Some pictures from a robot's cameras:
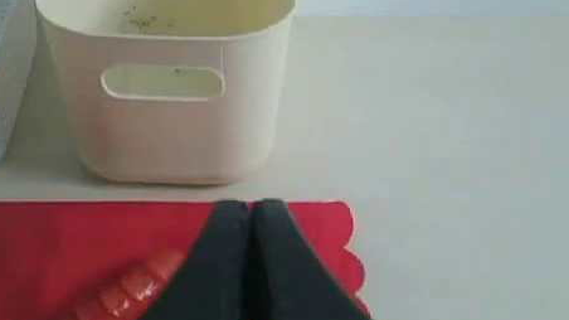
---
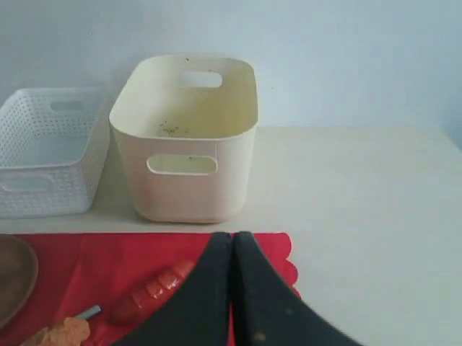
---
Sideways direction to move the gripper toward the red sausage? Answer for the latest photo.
left
